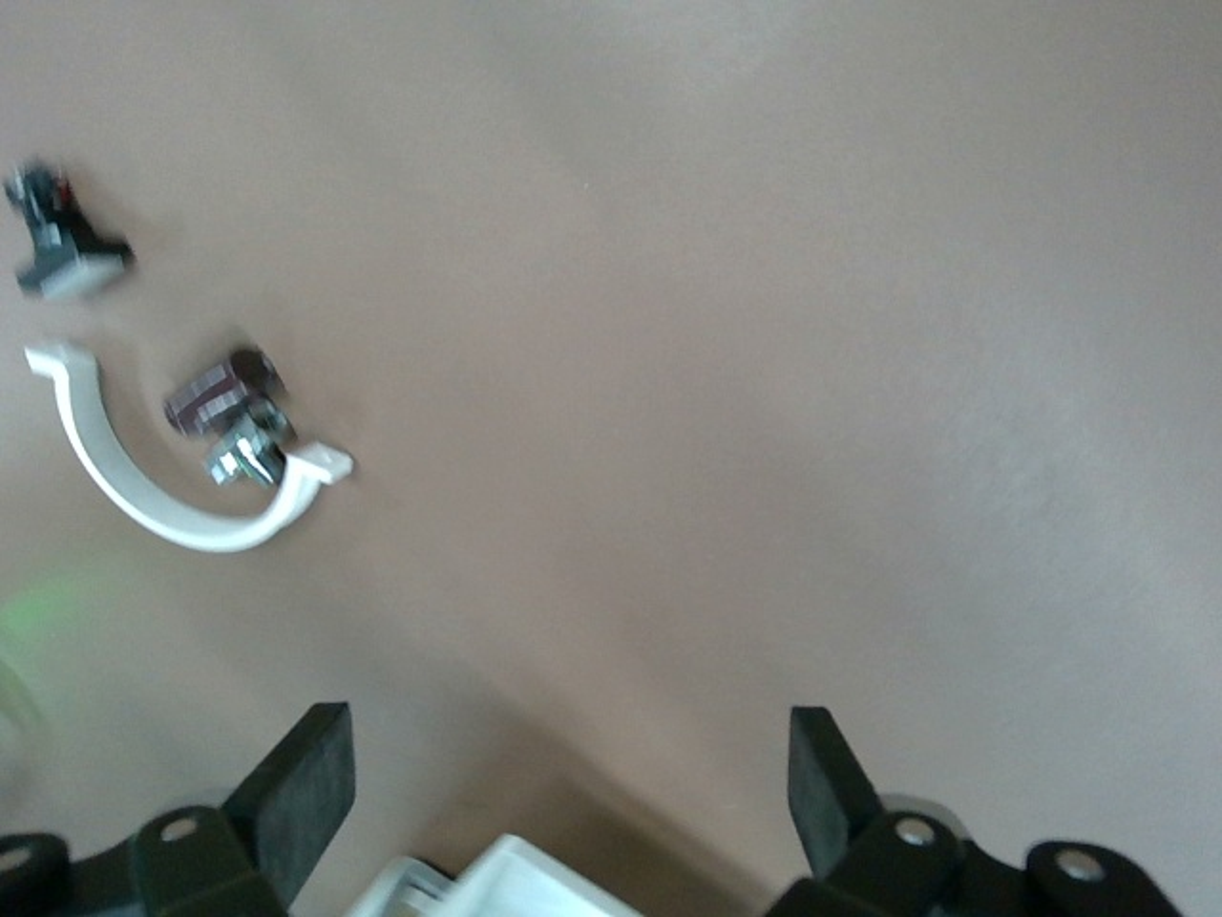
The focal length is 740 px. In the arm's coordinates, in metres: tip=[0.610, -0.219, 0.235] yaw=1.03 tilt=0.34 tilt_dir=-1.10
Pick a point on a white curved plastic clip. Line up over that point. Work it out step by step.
White curved plastic clip: pixel (312, 467)
Spot straight below the gripper: (682, 418)
Gap right in the image ≈ -0.206 m
Gap up in the image ≈ -0.032 m
Image right, in the arm's axes = (cos(yaw), sin(yaw)) = (cos(1.03), sin(1.03)) = (0.515, 0.857)
Image up, in the arm's axes = (-sin(yaw), cos(yaw)) = (-0.857, 0.515)
Move = gap right × image right + gap up × image up = -0.206 × (0.515, 0.857) + (-0.032) × (-0.857, 0.515) = (-0.079, -0.193) m
New position = tip + move = (0.610, -0.219) + (-0.079, -0.193) = (0.531, -0.412) m
Distance to move = √((-0.079)² + (-0.193)²) = 0.209 m
Already lined up (within 0.02 m)? 0.209 ≥ 0.02, so no
